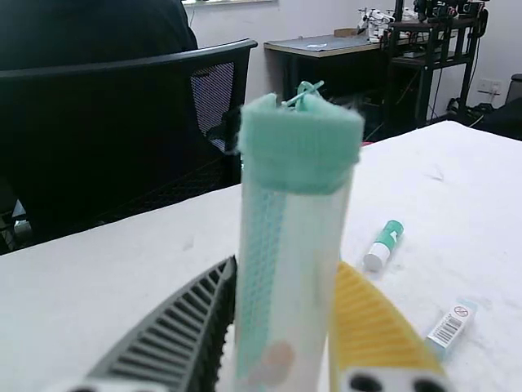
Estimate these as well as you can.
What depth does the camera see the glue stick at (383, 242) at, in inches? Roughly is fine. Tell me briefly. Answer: From the lens, the glue stick at (383, 242) is about 15 in away.
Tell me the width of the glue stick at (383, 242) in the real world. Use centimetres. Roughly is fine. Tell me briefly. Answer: Side to side, the width of the glue stick at (383, 242) is about 2 cm.
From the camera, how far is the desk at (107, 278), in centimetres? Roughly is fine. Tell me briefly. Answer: The desk at (107, 278) has a depth from the camera of 41 cm.
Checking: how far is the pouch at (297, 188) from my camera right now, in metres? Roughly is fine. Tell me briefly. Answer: From where the picture was taken, the pouch at (297, 188) is about 0.09 m away.
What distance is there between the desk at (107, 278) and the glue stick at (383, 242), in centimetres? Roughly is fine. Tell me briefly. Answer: The Euclidean distance from the desk at (107, 278) to the glue stick at (383, 242) measures 30 cm.
